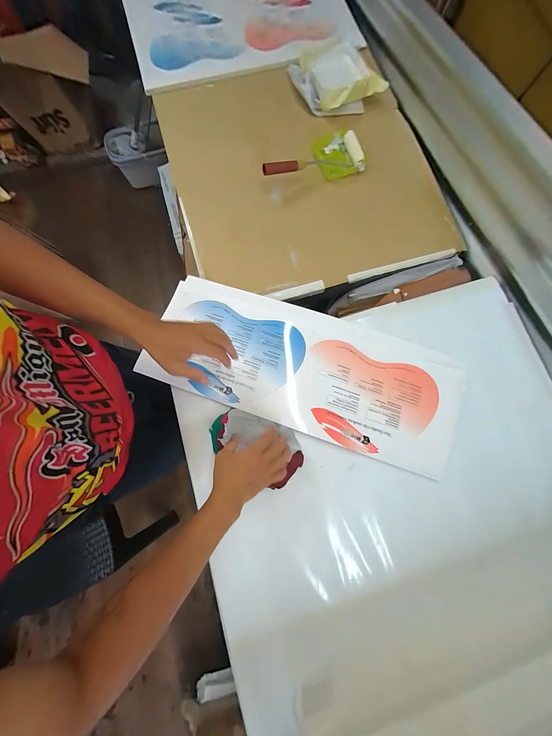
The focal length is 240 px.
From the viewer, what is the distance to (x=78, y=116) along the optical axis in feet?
4.12

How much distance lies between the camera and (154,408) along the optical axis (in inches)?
22.37

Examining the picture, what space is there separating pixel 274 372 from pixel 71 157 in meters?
1.91

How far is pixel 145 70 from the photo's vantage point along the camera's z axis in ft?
2.30

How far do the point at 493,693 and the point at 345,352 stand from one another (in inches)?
22.67

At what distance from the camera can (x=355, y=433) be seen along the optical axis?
1.657 feet

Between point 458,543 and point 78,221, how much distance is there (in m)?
2.44

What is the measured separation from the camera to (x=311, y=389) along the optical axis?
1.713 ft

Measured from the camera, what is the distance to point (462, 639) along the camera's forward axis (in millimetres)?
411

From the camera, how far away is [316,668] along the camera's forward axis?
17.20 inches

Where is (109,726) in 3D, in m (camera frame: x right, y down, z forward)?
(-0.699, 1.506, 1.002)

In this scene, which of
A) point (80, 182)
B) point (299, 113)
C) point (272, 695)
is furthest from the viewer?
point (80, 182)

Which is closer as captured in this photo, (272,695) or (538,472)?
(272,695)

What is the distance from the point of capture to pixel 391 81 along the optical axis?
27.46 inches

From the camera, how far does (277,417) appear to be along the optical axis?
50.6 cm

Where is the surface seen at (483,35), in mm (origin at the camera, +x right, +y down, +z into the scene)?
(579, -929, 665)

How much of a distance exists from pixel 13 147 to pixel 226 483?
7.145 ft

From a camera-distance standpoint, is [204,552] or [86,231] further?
[86,231]

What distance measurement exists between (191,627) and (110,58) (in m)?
2.99

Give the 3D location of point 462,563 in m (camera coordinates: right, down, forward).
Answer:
(0.365, 0.382, 0.465)

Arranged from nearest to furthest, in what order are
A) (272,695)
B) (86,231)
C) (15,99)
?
1. (272,695)
2. (15,99)
3. (86,231)

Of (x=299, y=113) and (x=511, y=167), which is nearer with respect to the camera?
(x=511, y=167)

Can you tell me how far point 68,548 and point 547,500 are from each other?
1.25 m
